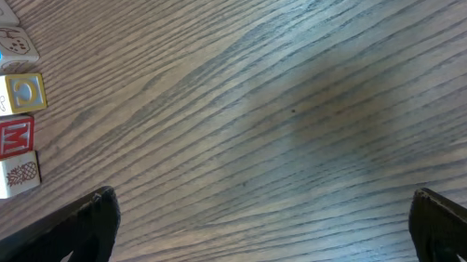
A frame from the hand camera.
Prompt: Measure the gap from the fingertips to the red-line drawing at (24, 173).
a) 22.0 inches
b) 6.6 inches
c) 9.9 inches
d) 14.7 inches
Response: c

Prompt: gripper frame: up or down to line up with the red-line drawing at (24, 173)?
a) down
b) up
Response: a

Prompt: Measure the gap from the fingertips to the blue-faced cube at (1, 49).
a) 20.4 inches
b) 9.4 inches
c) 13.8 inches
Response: b

